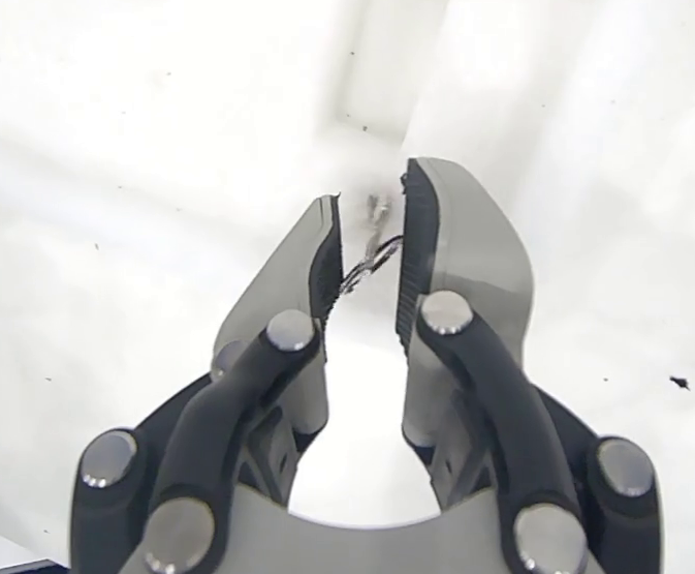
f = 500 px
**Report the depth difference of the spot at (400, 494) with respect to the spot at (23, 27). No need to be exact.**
5 inches

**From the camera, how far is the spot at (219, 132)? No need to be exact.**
6 inches

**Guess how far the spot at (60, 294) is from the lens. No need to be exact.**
10 inches

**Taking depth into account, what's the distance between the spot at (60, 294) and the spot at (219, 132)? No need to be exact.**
6 inches

